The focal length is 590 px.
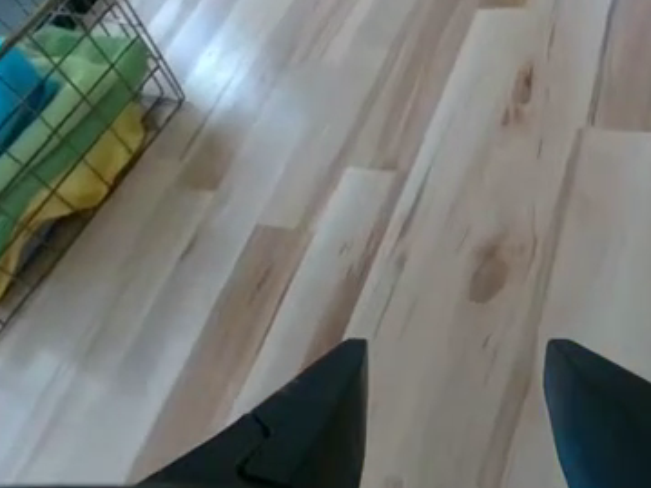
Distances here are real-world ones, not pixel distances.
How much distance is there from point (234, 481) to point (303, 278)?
0.28 meters

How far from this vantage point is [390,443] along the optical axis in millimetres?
262

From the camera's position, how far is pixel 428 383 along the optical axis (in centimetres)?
27.0

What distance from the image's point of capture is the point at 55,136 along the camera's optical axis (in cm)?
40.3

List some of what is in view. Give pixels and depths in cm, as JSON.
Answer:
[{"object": "basket", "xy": [9, 171], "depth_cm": 39.0}]

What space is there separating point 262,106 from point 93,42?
0.368ft

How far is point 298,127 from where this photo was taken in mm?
406

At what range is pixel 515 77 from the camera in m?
0.35

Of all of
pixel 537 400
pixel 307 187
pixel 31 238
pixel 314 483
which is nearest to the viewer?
pixel 314 483

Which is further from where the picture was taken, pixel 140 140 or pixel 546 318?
pixel 140 140

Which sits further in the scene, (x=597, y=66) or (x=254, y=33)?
(x=254, y=33)

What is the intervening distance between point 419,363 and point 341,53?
0.25 meters

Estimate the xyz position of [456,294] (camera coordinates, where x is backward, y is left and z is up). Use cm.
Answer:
(-28.9, -6.6, -2.6)

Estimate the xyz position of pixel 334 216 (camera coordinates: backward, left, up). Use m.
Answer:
(-0.350, -0.007, 0.016)

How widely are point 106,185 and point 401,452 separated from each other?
0.29m

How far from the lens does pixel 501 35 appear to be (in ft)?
1.24

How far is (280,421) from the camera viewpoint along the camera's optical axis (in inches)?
2.86

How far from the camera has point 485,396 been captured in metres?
0.26
